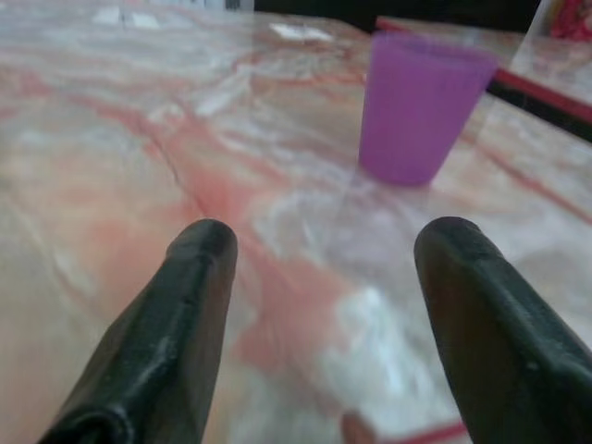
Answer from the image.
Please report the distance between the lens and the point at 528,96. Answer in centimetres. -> 54 centimetres
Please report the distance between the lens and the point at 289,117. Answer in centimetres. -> 32 centimetres
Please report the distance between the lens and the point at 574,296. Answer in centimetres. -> 18 centimetres
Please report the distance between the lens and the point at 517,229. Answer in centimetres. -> 22 centimetres
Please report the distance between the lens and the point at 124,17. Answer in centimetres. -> 59 centimetres
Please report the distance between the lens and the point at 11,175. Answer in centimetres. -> 20 centimetres
